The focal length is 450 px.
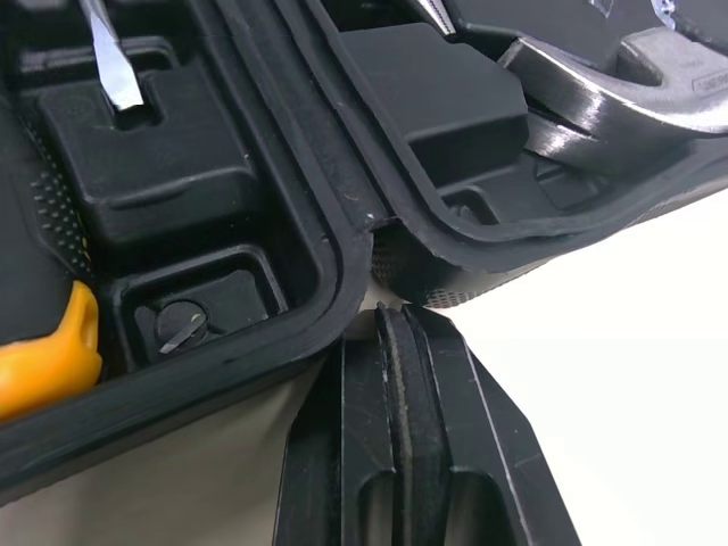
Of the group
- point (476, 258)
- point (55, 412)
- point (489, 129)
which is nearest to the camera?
point (55, 412)

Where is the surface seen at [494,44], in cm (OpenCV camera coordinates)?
(3.3, -5.7, 10.9)

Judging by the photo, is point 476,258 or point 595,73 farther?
point 595,73

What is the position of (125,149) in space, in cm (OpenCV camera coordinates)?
(-4.2, -2.3, 7.9)

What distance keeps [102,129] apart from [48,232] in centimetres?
2.3

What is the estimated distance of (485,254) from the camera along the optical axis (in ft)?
0.25

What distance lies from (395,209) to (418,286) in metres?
0.02

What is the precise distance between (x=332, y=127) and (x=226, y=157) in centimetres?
2.0

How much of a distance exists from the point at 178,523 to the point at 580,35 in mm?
148

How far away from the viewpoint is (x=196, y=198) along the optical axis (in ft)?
0.26

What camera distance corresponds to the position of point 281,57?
8.8cm

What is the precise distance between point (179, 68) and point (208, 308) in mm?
49

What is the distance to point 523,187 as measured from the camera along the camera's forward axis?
111 millimetres

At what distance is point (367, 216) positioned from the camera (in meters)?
0.07

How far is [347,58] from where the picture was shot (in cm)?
8.7

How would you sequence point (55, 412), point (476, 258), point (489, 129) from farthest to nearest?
point (489, 129)
point (476, 258)
point (55, 412)

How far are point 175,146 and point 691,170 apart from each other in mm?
114

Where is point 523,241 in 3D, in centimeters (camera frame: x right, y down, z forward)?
(2.9, -0.6, 8.0)

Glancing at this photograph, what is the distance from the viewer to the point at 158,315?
0.09 meters

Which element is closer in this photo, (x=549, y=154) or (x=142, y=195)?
(x=142, y=195)

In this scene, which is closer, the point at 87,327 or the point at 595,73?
the point at 87,327

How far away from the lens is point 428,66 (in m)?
0.10

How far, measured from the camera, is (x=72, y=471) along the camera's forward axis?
58 millimetres
